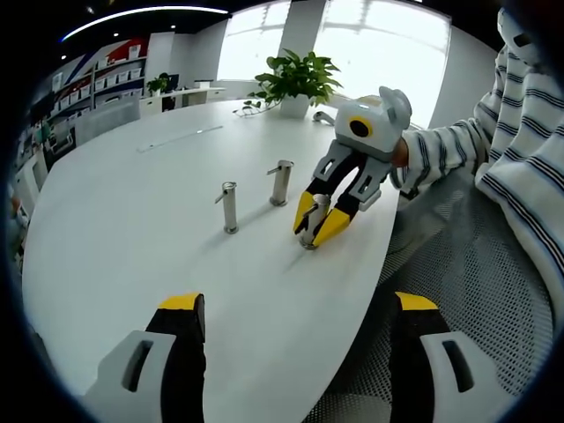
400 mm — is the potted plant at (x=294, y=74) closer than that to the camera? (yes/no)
No
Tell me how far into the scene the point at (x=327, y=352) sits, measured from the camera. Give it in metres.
Depth: 0.129 m.
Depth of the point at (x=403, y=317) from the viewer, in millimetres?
Roughly 73 mm.
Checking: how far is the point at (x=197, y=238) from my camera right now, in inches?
Depth: 7.8 in.
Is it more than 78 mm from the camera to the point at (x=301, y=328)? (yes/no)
Yes
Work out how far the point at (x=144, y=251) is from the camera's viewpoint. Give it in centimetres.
The camera is 16.3 cm from the point at (x=144, y=251).
